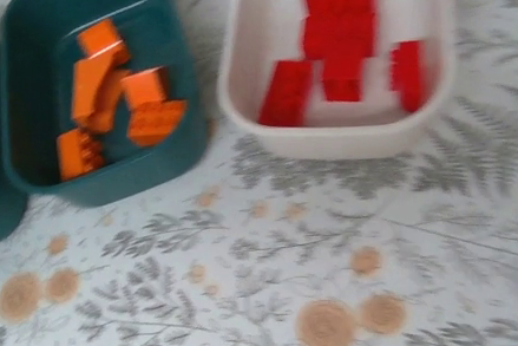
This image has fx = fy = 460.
Moving sideways at a steady speed, the orange brick at column 144, row 86 would exit the picture slowest by heading which way, right or left?
right

If the robot exchanged the positions of the small red lego at column 283, row 108 and the orange lego at column 99, row 39, would the orange lego at column 99, row 39 appear on the left or right of the small red lego at column 283, row 108?
right

The gripper is over the small red lego at column 283, row 108 and must go to the orange lego at column 99, row 39. Which way across the image should it move, left or right?
left

